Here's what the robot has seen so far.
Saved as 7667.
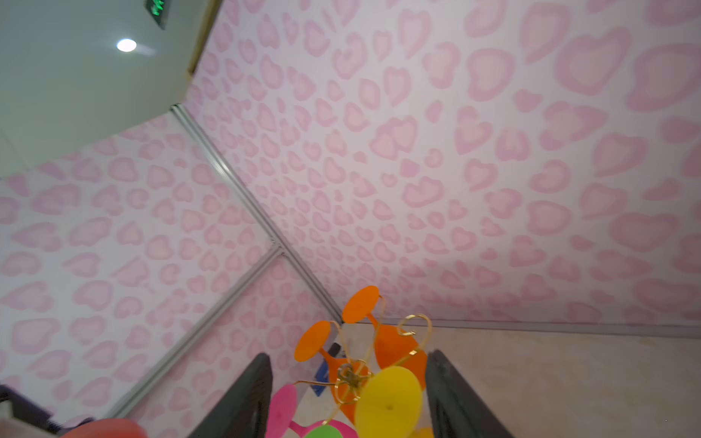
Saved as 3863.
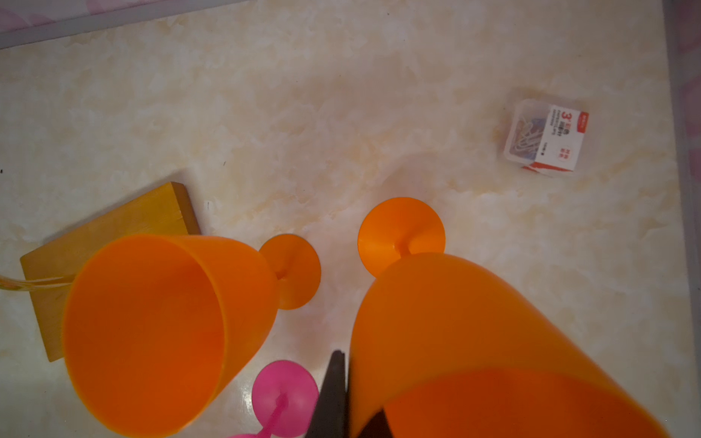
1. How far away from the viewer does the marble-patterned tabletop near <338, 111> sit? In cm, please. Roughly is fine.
27 centimetres.
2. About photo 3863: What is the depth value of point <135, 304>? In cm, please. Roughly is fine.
14 centimetres.
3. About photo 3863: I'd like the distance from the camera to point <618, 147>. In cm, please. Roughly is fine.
24 centimetres.
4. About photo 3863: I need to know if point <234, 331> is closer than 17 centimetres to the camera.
Yes.
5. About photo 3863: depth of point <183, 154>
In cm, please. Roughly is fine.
29 centimetres.
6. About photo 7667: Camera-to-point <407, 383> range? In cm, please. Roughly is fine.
26 centimetres.
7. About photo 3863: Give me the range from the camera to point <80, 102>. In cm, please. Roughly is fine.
31 centimetres.
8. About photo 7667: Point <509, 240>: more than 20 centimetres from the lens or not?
Yes.
